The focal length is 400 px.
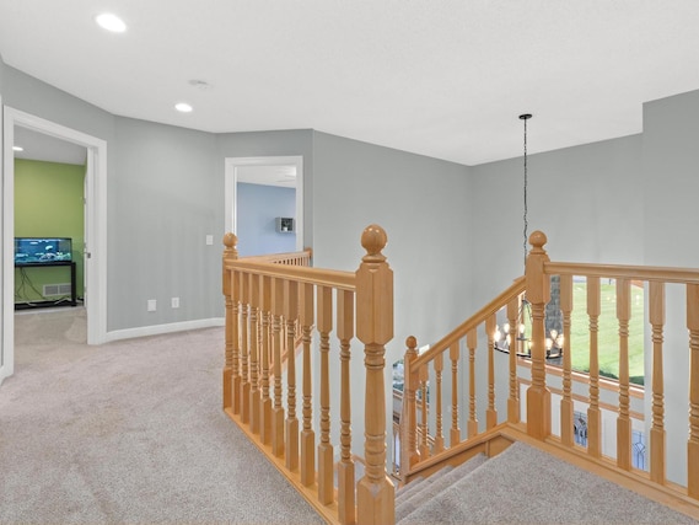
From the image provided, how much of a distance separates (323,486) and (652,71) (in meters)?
3.67

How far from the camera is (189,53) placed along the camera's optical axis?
2837 millimetres

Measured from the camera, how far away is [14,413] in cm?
232

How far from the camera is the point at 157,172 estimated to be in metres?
4.35

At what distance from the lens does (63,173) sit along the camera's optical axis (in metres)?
6.60

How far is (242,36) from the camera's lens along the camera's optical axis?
2619mm

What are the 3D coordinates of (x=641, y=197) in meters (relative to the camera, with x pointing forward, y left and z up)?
(4.66, -3.42, 0.76)

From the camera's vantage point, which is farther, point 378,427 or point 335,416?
point 335,416

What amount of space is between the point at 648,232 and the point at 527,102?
1596 millimetres

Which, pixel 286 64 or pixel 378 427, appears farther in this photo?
pixel 286 64

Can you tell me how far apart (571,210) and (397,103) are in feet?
9.81

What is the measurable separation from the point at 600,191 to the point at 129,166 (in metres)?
5.47

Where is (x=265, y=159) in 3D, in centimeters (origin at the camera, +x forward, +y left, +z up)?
(466, 96, 119)

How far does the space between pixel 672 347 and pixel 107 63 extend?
16.4 feet

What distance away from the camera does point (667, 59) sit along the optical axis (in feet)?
9.35

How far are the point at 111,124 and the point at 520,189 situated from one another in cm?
521

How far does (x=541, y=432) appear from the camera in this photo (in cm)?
198

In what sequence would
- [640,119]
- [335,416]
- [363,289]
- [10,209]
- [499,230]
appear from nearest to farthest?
[363,289] < [10,209] < [640,119] < [335,416] < [499,230]

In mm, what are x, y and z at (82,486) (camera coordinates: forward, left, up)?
(1624, 1069, -897)

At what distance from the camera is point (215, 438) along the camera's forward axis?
2027mm

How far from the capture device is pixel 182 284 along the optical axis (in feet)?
14.9

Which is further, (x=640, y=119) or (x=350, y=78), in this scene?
(x=640, y=119)

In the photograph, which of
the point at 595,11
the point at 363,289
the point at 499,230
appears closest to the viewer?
the point at 363,289
